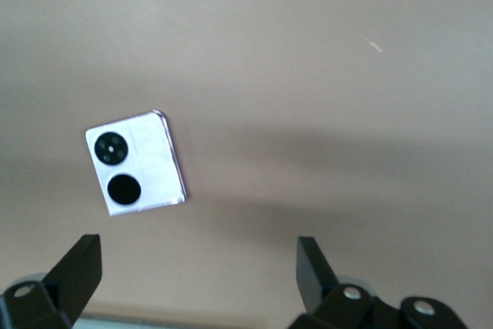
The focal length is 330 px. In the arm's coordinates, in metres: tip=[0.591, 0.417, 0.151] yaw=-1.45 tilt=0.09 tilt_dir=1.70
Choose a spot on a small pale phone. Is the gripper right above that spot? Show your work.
Small pale phone: pixel (132, 154)
Where the gripper would land: (225, 168)
Offset right in the picture ≈ -0.084 m
Offset up in the picture ≈ 0.016 m
Picture right, in the arm's axes = (cos(yaw), sin(yaw)) = (cos(-1.45), sin(-1.45)) = (0.121, -0.993)
Picture up, in the arm's axes = (-sin(yaw), cos(yaw)) = (0.993, 0.121)
Move = offset right × picture right + offset up × picture up = -0.084 × (0.121, -0.993) + 0.016 × (0.993, 0.121) = (0.006, 0.085) m
Goal = tip + move = (0.591, 0.417) + (0.006, 0.085) = (0.597, 0.502) m
Distance to move = √(0.006² + 0.085²) = 0.085 m
Lined up (within 0.02 m)? 0.085 ≥ 0.02, so no
